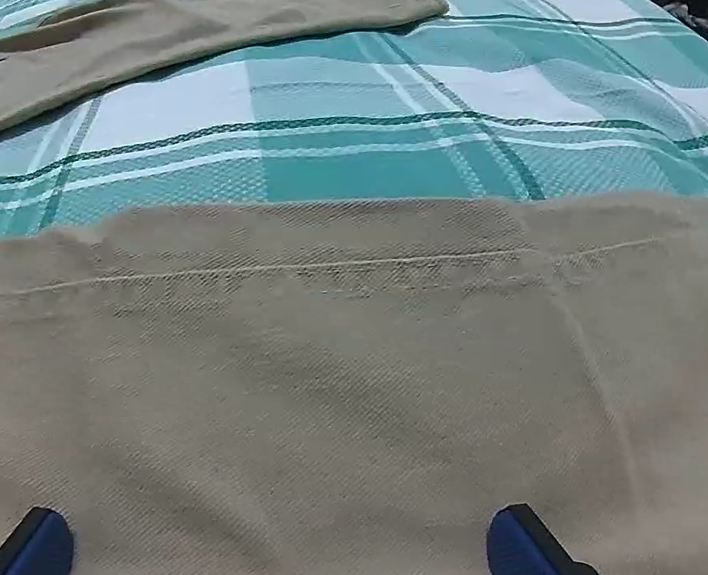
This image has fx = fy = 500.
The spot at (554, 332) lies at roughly 12.0 centimetres from the camera.
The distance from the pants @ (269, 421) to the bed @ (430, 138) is 13.0 centimetres.
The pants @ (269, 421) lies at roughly 10.0 centimetres from the camera.
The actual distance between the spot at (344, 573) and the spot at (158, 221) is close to 10.5 centimetres.
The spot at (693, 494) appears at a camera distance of 9.3 centimetres.
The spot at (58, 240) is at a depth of 13.1 centimetres.
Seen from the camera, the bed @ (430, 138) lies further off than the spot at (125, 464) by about 9.3 centimetres.
